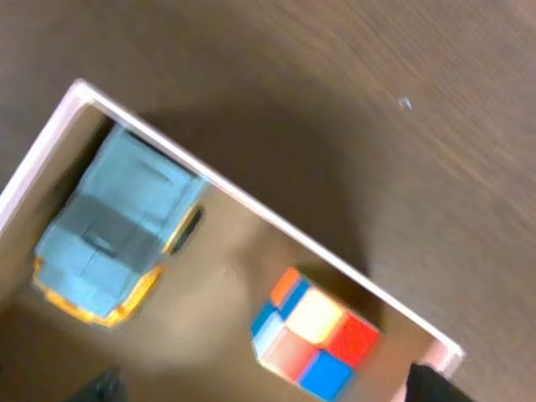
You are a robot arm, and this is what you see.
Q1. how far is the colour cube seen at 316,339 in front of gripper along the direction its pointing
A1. Something like 0.11 m.

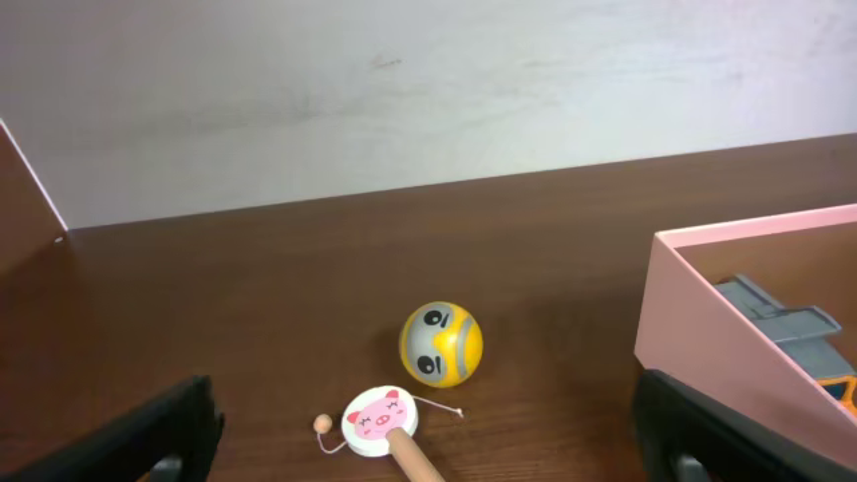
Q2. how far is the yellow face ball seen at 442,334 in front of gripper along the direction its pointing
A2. Something like 0.16 m.

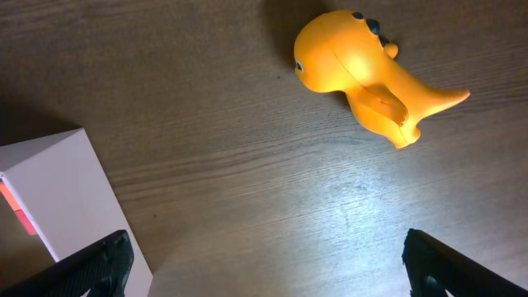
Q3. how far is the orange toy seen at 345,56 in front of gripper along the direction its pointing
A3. Something like 0.14 m.

